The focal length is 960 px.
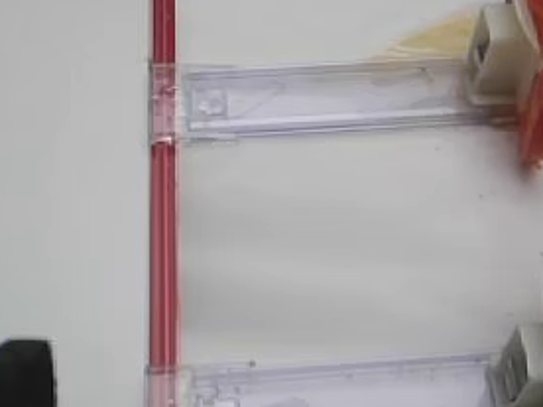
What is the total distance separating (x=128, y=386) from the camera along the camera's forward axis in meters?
0.340

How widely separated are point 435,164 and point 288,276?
0.078m

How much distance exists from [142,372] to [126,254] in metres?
0.048

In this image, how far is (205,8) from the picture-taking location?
1.418 feet

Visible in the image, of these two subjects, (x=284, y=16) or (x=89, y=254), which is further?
(x=284, y=16)

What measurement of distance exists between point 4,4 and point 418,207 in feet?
0.681

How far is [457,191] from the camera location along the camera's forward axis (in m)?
0.379

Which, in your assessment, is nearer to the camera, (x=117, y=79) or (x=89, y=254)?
(x=89, y=254)

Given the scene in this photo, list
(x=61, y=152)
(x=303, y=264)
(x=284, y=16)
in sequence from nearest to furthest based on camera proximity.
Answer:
(x=303, y=264)
(x=61, y=152)
(x=284, y=16)

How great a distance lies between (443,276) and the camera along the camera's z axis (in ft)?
1.181

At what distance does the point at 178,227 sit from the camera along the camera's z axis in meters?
0.373

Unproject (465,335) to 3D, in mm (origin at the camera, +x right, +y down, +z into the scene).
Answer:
(70, 48, 348)

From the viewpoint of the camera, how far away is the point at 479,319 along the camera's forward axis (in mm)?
351

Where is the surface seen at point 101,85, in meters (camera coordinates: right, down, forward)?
(-0.072, -0.050, 0.410)

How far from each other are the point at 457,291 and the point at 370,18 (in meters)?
0.138

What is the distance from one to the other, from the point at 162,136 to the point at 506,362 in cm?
16.5

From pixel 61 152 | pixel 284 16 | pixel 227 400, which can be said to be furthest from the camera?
pixel 284 16

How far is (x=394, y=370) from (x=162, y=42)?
17.8 centimetres

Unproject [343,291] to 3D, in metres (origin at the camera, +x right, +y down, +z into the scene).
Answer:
(0.027, 0.033, 0.357)

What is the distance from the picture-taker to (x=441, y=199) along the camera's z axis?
0.378m

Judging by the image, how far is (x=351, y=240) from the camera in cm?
36.9

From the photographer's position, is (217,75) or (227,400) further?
(217,75)

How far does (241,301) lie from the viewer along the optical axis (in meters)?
0.356
